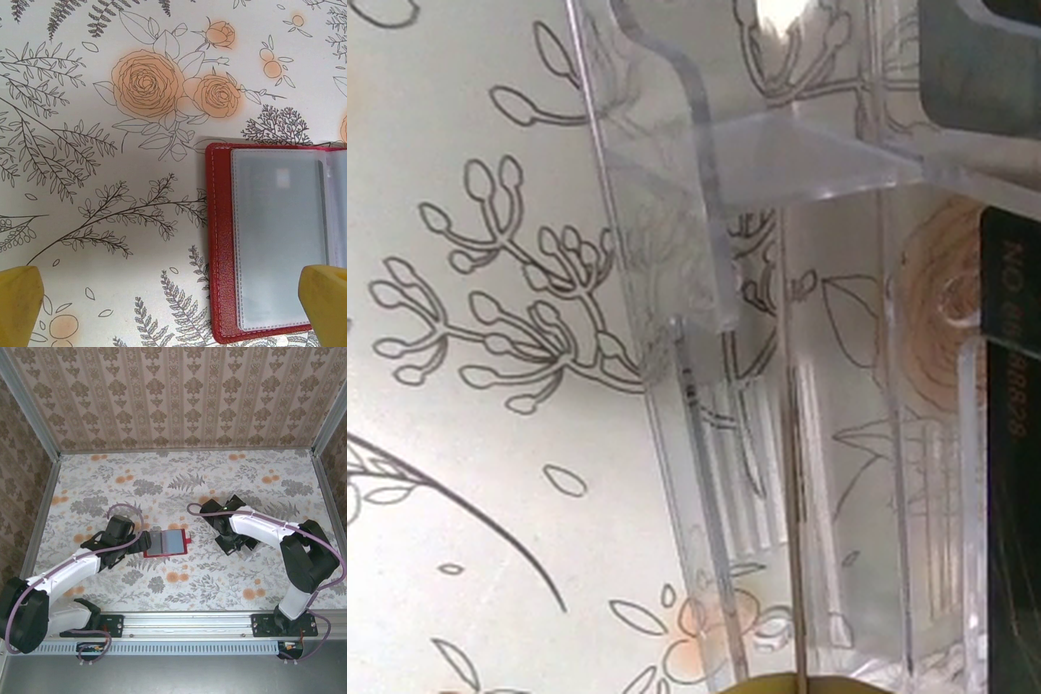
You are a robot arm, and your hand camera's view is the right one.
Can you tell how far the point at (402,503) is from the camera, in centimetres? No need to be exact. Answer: 12 centimetres.
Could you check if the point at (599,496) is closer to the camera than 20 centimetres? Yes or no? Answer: yes
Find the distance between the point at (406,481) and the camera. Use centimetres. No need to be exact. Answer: Its depth is about 12 centimetres.
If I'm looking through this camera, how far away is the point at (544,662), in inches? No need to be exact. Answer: Close to 5 inches.
